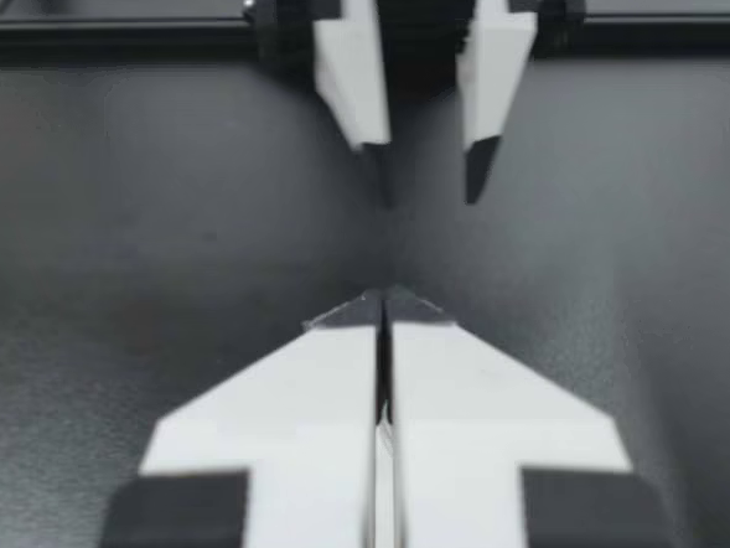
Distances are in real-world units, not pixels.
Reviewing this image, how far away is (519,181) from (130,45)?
1.081 ft

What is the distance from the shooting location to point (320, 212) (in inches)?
18.73

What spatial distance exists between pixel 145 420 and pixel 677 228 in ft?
1.020

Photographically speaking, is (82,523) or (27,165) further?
(27,165)

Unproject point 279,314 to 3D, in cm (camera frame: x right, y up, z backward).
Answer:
(-4.5, -2.1, -41.9)

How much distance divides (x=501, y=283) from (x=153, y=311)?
0.188 m

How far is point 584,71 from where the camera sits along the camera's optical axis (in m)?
0.577

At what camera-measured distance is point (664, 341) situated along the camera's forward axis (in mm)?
399

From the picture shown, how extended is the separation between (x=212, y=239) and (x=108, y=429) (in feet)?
0.439

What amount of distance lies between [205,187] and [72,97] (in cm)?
15.0

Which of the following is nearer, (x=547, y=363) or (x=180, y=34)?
(x=547, y=363)

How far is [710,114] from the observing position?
20.94 inches

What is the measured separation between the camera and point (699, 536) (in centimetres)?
32.5

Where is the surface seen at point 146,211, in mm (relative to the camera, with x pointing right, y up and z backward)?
(-132, 38, -481)

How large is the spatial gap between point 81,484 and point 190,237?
6.43 inches

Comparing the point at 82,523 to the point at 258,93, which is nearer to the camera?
the point at 82,523

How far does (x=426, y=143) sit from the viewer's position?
1.714 feet

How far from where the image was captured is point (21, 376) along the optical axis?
393 millimetres

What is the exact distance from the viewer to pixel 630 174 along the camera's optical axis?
0.490m

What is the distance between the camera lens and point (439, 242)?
45.4 cm

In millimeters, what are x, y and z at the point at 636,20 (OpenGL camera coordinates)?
(205, 191, -597)
